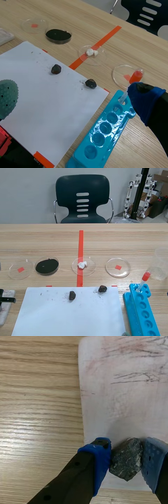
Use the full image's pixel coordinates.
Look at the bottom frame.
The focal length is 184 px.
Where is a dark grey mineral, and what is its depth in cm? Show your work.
Location: (126, 460)
Edge pixels: (111, 456), (140, 461)
Span in pixels = sqrt((140 - 111)^2 + (461 - 456)^2) = 29 px
Physical span: about 2.0 cm
Distance from the camera = focal length * physical span / span in pixels = 184 * 2.0 / 29 = 12.7 cm
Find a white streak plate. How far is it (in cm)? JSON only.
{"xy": [141, 407], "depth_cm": 10.3}
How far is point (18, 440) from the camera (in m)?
0.14
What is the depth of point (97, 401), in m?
0.10
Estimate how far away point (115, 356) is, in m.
0.09
